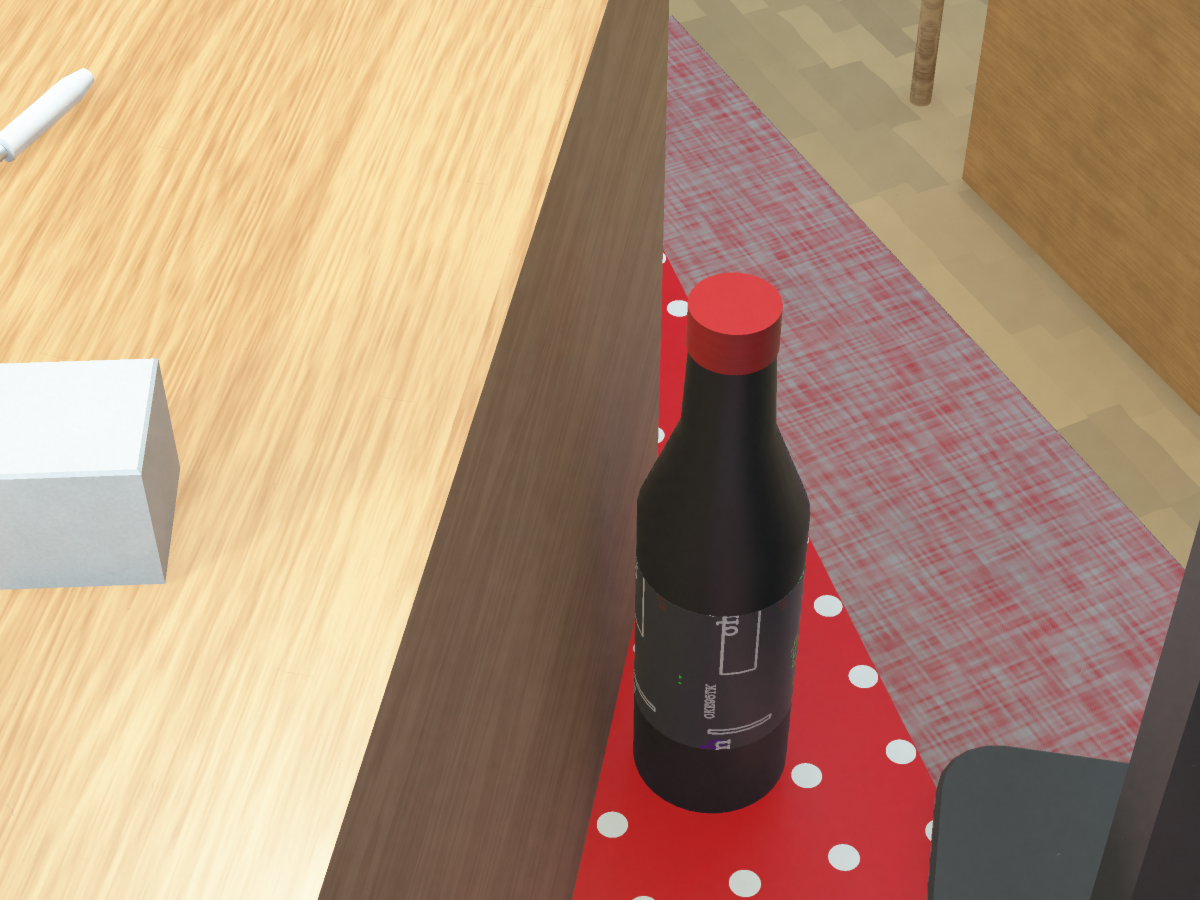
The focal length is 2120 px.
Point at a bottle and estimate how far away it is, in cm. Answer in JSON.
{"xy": [720, 565], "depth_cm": 71.0}
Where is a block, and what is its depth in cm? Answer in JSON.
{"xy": [85, 474], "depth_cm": 41.4}
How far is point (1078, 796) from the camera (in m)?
0.801
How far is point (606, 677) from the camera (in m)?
0.801
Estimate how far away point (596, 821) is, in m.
0.806
